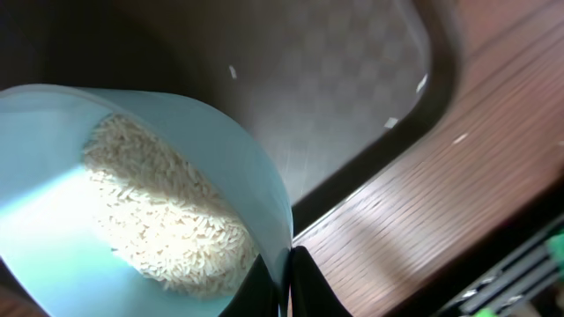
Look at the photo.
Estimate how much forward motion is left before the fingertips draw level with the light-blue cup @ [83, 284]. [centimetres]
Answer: 1.4 cm
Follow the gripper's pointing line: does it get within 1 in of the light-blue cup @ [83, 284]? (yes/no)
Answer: no
